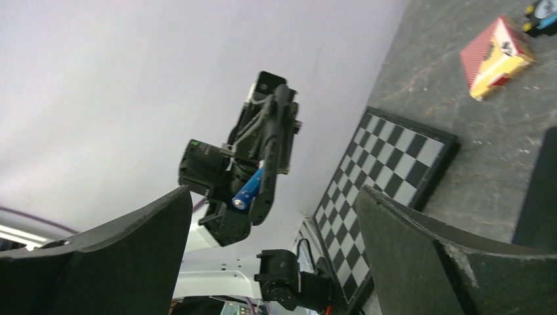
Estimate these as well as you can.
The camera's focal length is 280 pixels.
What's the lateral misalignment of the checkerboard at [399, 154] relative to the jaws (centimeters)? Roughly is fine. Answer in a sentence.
Centering the tool tip on the checkerboard at [399, 154] calls for a sideways translation of 20 cm right.
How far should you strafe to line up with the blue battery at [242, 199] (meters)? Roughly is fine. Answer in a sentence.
Seen from the wrist camera, the blue battery at [242, 199] is offset from the fingertips by 0.02 m left.
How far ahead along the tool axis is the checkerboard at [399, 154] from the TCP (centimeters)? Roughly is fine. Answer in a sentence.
Ignoring sideways offset, the checkerboard at [399, 154] is ahead of the fingertips along the tool axis by 22 cm.
